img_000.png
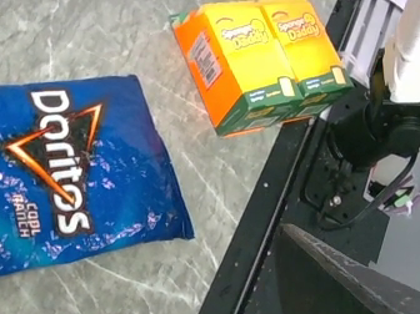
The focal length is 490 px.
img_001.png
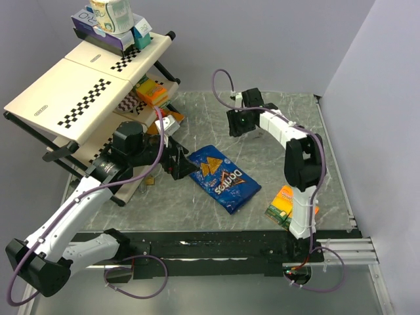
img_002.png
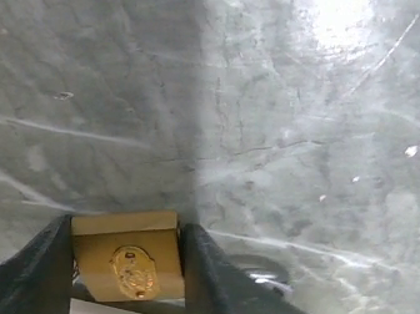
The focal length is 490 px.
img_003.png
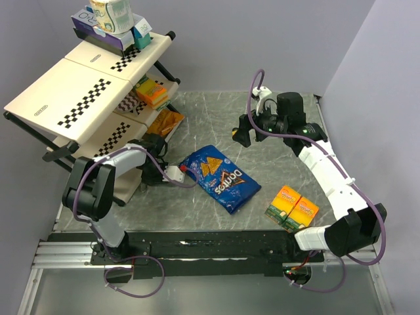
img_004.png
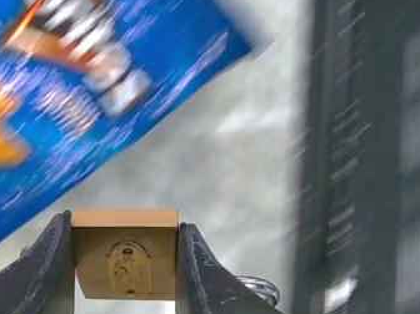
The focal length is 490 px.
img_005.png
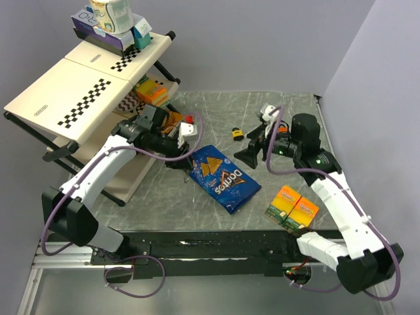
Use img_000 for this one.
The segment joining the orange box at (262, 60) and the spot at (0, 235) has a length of 30.4 cm.
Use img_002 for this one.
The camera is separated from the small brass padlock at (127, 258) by 14.1 cm.
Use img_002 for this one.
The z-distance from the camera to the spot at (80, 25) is 10.5 cm.
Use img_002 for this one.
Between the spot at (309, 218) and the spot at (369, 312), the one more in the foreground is the spot at (309, 218).
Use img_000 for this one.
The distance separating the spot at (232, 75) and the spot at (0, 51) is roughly 22.7 cm.
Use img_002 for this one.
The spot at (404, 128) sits 12.7 cm from the camera.
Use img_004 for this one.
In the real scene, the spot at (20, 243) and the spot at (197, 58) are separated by 18.1 cm, point to point.
